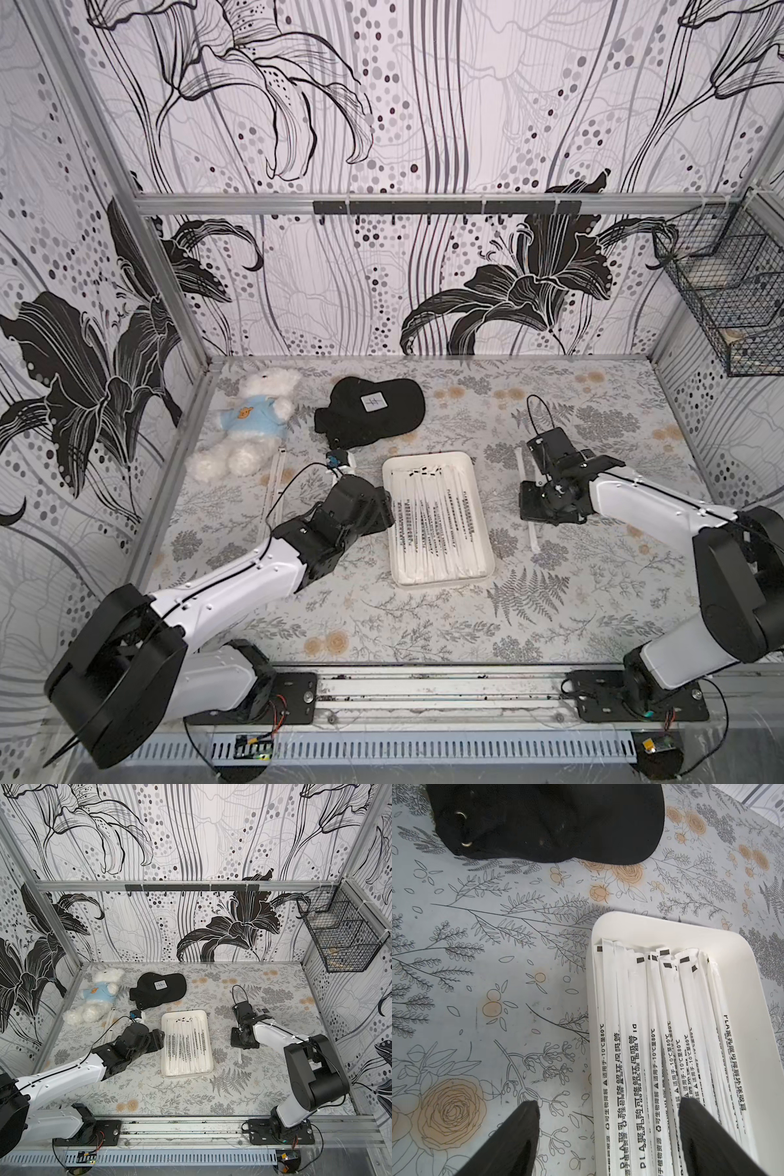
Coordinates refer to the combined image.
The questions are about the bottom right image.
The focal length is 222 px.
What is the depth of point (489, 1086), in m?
0.15
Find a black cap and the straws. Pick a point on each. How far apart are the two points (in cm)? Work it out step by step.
Black cap: at (545, 821), depth ≈ 18.8 cm
Straws: at (631, 1022), depth ≈ 19.6 cm
Offset across the image ≈ 17.7 cm
Depth offset = 19.6 − 18.8 = 0.8 cm
Total distance = √(offset across the image² + depth offset²) = √(17.7² + 0.8²) = 17.7 cm
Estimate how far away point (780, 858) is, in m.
0.41
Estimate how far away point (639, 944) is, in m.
0.22
